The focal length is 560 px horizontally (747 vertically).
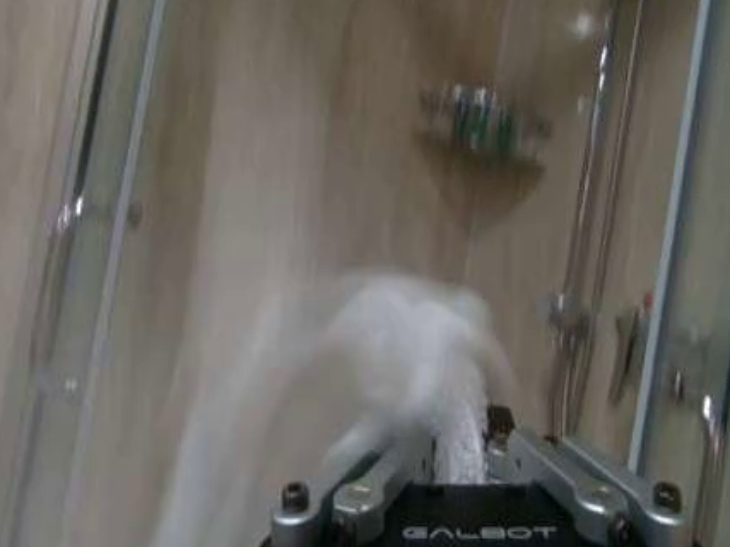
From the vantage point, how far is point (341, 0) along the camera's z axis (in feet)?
3.709

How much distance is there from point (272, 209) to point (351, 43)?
30.7 cm

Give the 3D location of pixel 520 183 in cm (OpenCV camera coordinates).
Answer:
(35.3, -15.3, 121.1)

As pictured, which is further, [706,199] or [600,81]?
[600,81]

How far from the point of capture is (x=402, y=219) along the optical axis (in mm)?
1247

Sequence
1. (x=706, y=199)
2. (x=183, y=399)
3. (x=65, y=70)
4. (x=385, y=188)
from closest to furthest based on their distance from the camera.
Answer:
(x=706, y=199) < (x=65, y=70) < (x=183, y=399) < (x=385, y=188)

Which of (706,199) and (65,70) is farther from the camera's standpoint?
(65,70)

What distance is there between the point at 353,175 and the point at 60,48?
535 mm

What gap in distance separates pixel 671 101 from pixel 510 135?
0.371m

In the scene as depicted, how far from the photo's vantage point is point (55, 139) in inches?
36.66

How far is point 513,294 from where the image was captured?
117.1 centimetres

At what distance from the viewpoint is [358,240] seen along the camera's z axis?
120.4 centimetres

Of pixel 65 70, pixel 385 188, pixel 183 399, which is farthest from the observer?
pixel 385 188

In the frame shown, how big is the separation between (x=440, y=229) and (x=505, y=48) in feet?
1.231

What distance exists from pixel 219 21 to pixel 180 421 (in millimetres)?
552

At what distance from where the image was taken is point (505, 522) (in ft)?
0.427

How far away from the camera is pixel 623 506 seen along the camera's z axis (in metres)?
0.125

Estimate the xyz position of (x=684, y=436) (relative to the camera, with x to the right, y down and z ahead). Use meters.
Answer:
(0.247, 0.095, 0.403)

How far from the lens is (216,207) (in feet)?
3.493

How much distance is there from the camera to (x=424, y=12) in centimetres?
122.4

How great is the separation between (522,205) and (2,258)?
0.949 metres

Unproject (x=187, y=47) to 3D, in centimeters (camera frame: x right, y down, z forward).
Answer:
(-31.0, -30.2, 101.0)

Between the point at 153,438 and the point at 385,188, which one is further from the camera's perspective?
the point at 385,188
